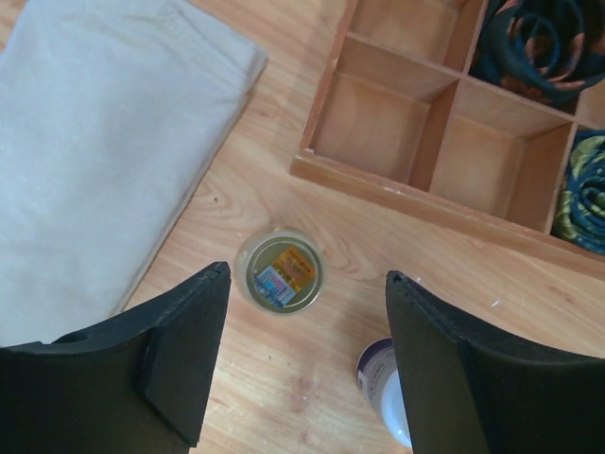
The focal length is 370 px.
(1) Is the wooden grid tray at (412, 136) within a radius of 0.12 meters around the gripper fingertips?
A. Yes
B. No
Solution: B
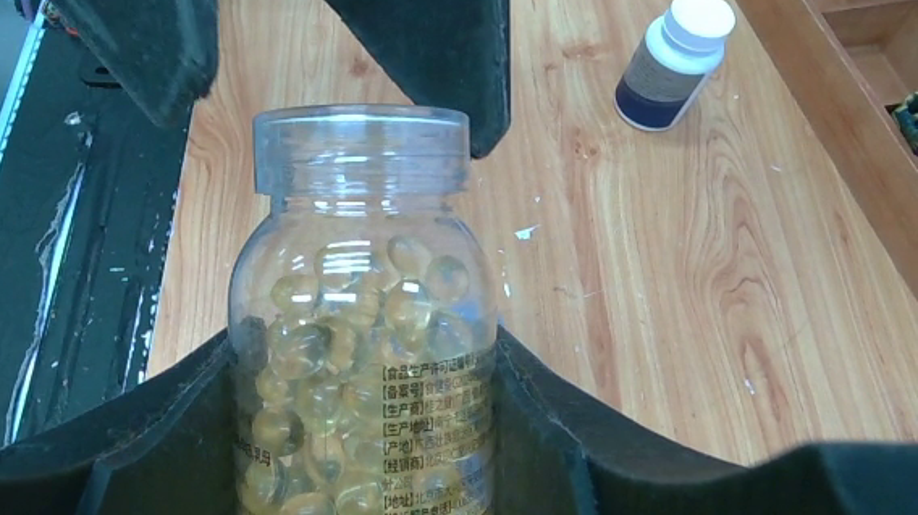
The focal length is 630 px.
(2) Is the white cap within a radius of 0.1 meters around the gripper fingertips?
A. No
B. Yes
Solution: A
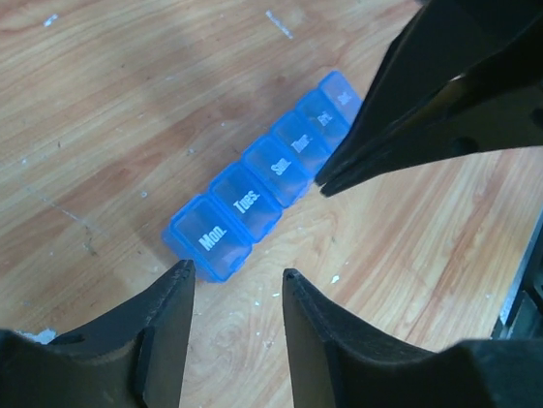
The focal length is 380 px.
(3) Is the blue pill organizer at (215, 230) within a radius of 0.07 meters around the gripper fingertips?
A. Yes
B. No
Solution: A
